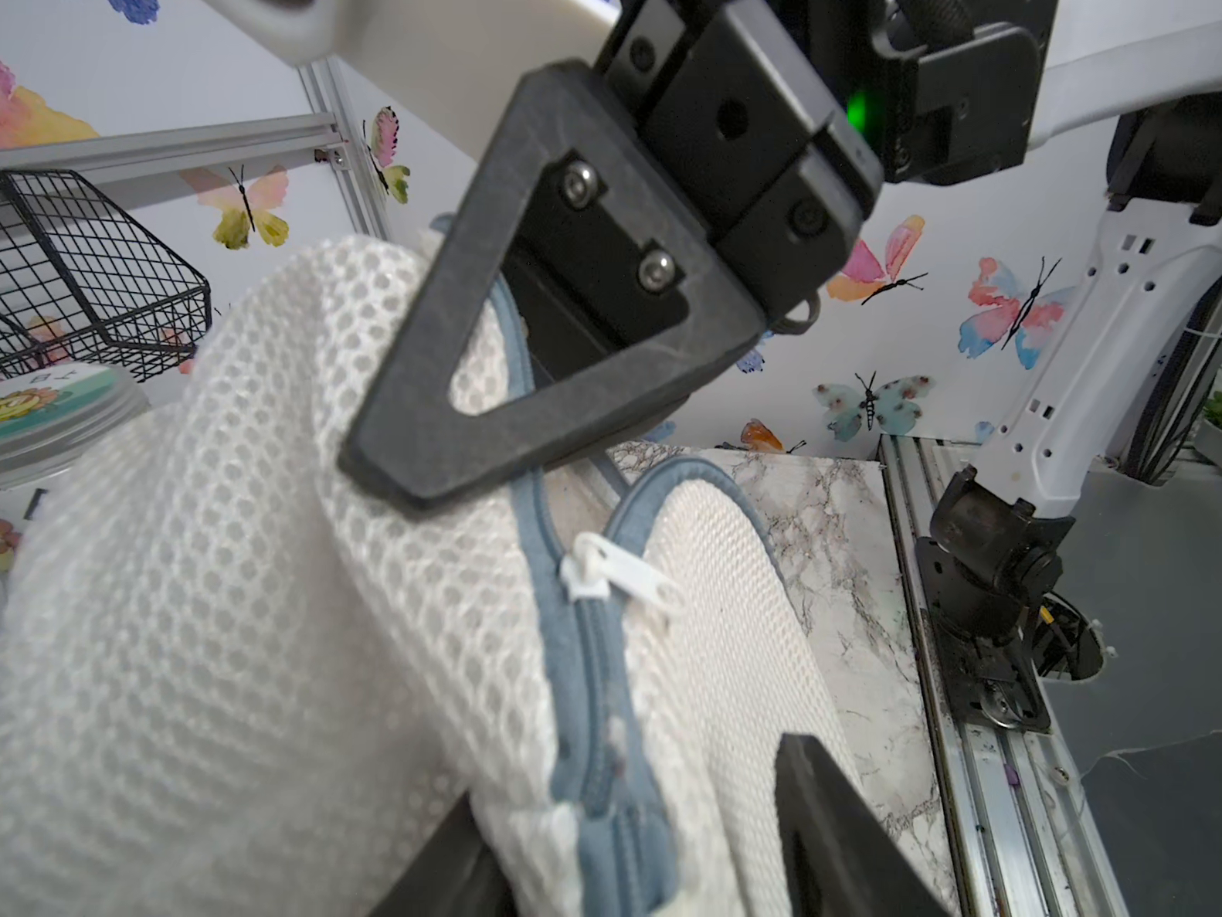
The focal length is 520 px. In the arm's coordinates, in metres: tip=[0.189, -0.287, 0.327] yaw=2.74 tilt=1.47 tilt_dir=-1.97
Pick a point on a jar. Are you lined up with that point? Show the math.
Jar: at (50, 403)
Where the gripper would land if lowered vertically: below the image
Gap right in the image ≈ -0.271 m
Gap up in the image ≈ 0.157 m
Image right, in the arm's axes = (cos(yaw), sin(yaw)) = (cos(2.74), sin(2.74)) = (-0.920, 0.391)
Image up, in the arm's axes = (-sin(yaw), cos(yaw)) = (-0.391, -0.920)
Move = gap right × image right + gap up × image up = -0.271 × (-0.920, 0.391) + 0.157 × (-0.391, -0.920) = (0.188, -0.250) m
New position = tip + move = (0.189, -0.287) + (0.188, -0.250) = (0.377, -0.537) m
Length of the move = √(0.188² + (-0.250)²) = 0.313 m
Lined up (within 0.02 m)? 0.313 ≥ 0.02, so no
